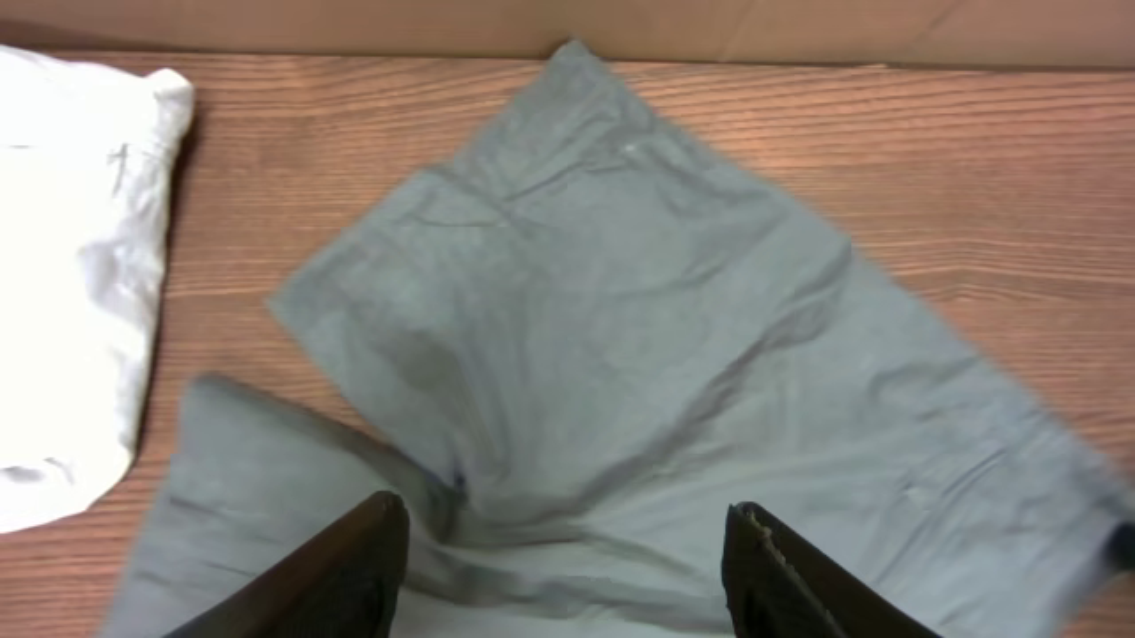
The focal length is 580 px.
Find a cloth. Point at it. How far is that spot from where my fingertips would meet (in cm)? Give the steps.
Where the fingertips would meet: at (563, 524), depth ≈ 9.5 cm
Cloth: at (93, 121), depth ≈ 30.6 cm
Ahead = object depth − fingertip depth = 30.6 − 9.5 = 21.1 cm
Right of the fingertips ≈ -25.5 cm
Down from the fingertips ≈ -14.1 cm
Straight-line distance = √(ahead² + right² + down²) = √(21.1² + (-25.5)² + (-14.1)²) = 36.0 cm
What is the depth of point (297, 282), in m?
0.37
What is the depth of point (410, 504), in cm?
35.3
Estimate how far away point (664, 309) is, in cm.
39.0
